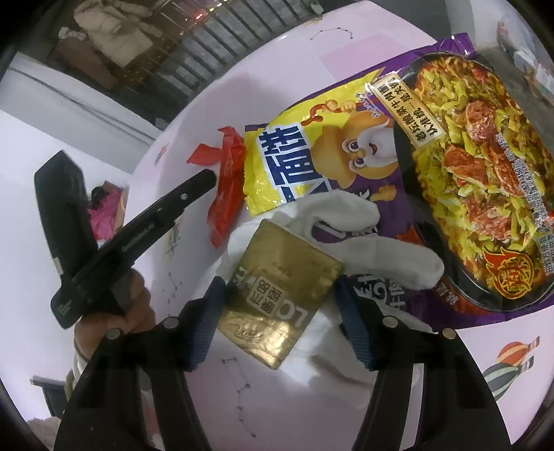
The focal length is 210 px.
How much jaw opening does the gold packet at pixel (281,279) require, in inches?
1.9
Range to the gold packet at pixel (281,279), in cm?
10.8
